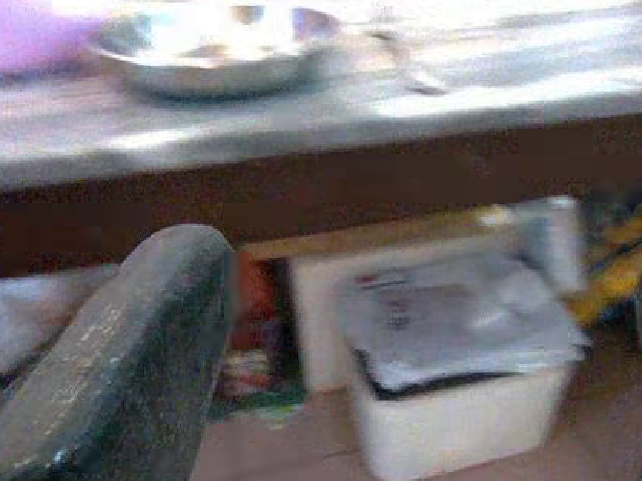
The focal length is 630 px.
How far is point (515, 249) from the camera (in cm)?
103.0
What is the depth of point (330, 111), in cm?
36.8
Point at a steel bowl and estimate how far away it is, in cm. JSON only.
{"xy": [155, 46], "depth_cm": 42.0}
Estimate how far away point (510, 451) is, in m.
1.003
